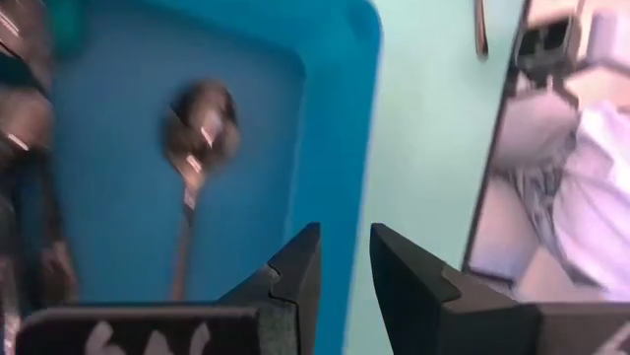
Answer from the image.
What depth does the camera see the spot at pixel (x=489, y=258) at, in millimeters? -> 330
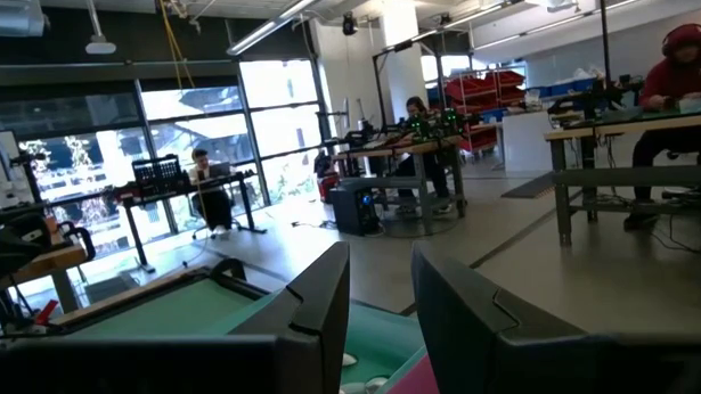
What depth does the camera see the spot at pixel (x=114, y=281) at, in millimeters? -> 3703
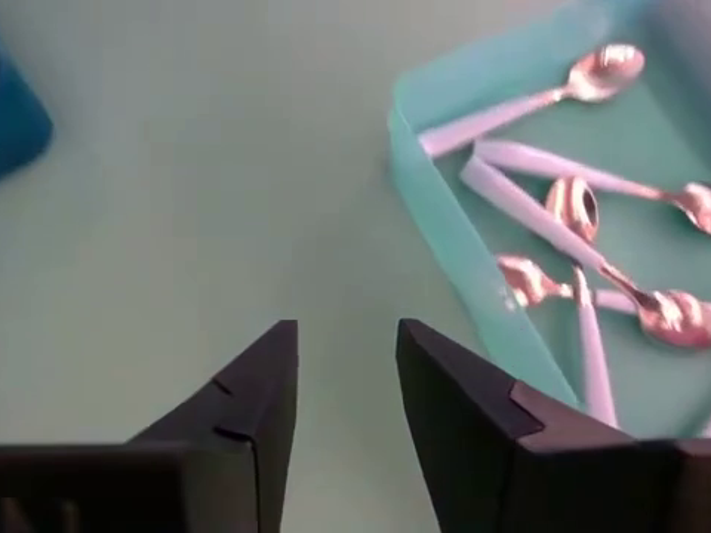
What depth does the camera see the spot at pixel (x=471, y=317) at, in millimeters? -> 258
